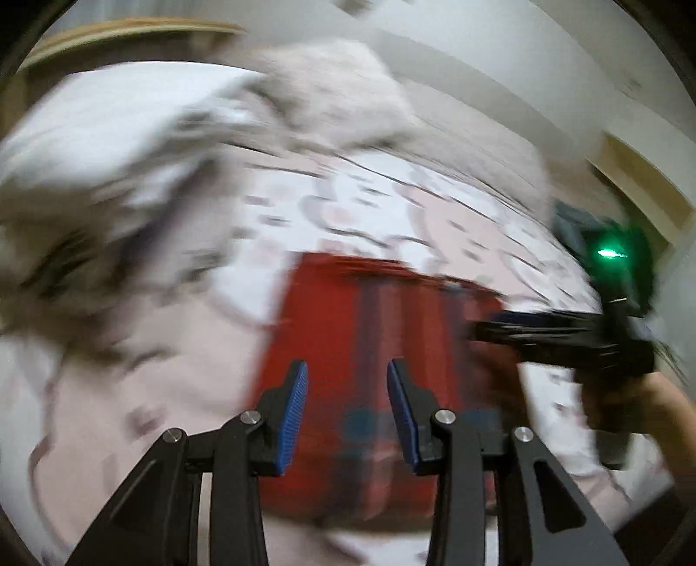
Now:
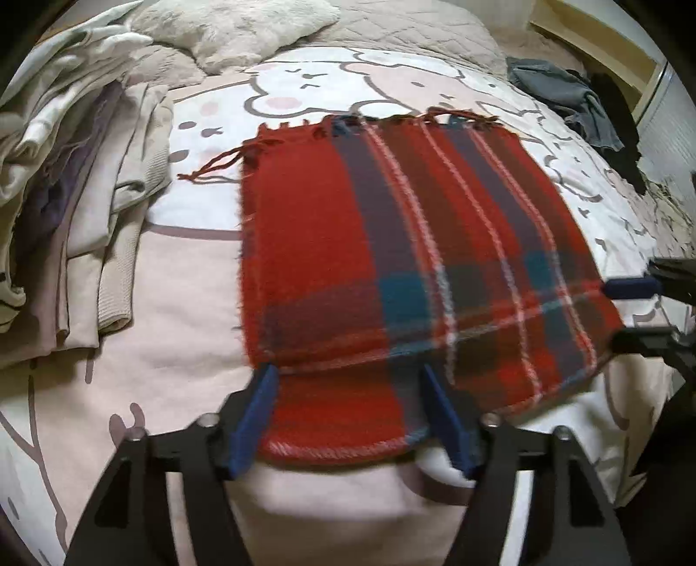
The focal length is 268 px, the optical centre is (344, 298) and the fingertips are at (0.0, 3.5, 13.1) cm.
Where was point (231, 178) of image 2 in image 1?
[279, 278]
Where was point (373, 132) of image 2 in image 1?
[388, 286]
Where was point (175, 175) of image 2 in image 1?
[236, 252]
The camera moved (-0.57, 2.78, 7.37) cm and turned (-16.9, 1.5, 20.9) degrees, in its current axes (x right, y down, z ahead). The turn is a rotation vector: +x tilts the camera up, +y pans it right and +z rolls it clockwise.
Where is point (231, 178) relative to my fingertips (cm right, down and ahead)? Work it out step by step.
In image 1: (279, 278)
Lens distortion: too large to triangulate
Depth ≈ 19.1 cm
Right of the camera ≈ -9.3 cm
Down from the camera ≈ -9.9 cm
Offset = (right, down, depth) − fingertips = (-9.3, -9.9, 19.1) − (0.0, 3.5, 13.1) = (-9.3, -13.4, 6.0) cm
Would closing now pinch that exact spot? no
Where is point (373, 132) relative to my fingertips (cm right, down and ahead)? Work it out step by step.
In image 1: (388, 286)
Lens distortion: too large to triangulate
Depth ≈ 16.3 cm
Right of the camera ≈ 2.1 cm
Down from the camera ≈ -11.8 cm
Offset = (right, down, depth) − fingertips = (2.1, -11.8, 16.3) − (0.0, 3.5, 13.1) = (2.1, -15.3, 3.2) cm
Would closing now pinch that exact spot? no
